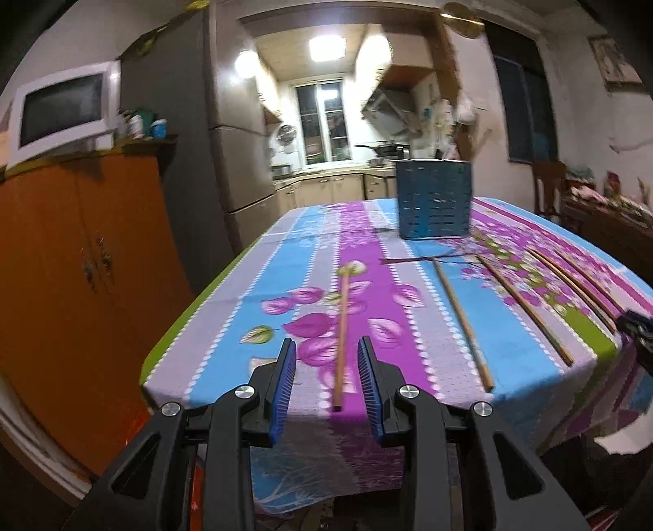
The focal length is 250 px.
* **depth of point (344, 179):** 304 cm
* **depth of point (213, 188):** 86 cm
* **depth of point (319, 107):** 309 cm
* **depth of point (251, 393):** 7 cm
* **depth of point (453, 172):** 36 cm
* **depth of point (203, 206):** 89 cm
